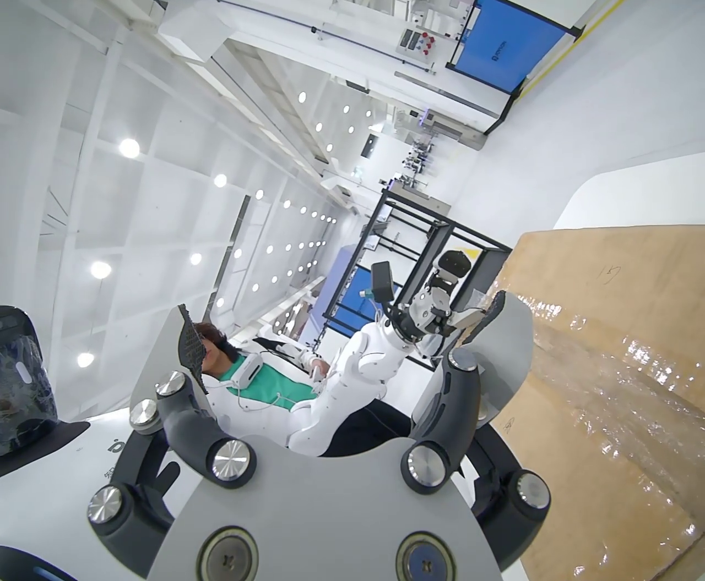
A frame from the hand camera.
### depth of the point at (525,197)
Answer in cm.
202.7 cm

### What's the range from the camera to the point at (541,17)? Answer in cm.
220.0 cm

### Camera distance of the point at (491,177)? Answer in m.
2.997 m

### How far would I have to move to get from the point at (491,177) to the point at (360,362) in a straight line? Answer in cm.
337.9 cm

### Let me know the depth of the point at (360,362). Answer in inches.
20.1 in

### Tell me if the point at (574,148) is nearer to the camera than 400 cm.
yes

